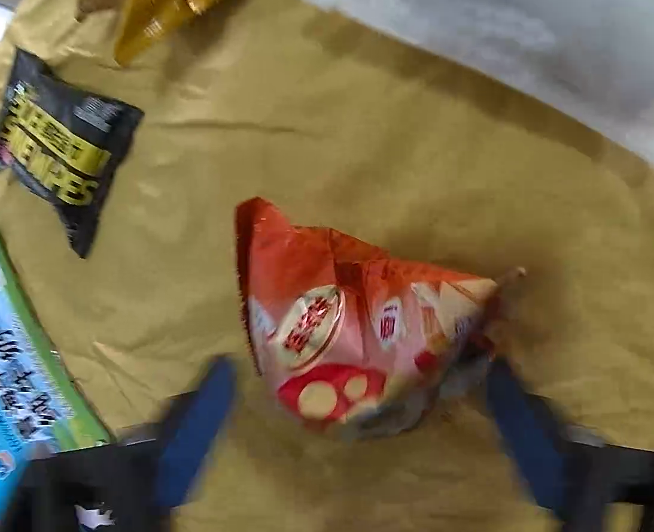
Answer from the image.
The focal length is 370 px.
Would you say the spot at (x=420, y=56) sits under 200 millimeters away from the camera?

Yes.

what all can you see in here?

a red-orange packet, a black packet with yellow lettering, part of a blue and green packet, a bit of a shiny gold wrapper, and two gripper fingers, over a crinkled brown sheet.

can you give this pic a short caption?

gripper reaching for a snack packet

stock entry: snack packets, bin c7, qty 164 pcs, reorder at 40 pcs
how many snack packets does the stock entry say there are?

164 pcs

Depth reading at the spot at (x=156, y=371)? Tell me briefly.

It's 175 millimeters away.

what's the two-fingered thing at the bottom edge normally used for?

it's a gripper, used for grabbing and picking things up.

camera to the orange snack bag seen at (x=356, y=322) longer than camera to the spot at (x=426, y=477)?

No.

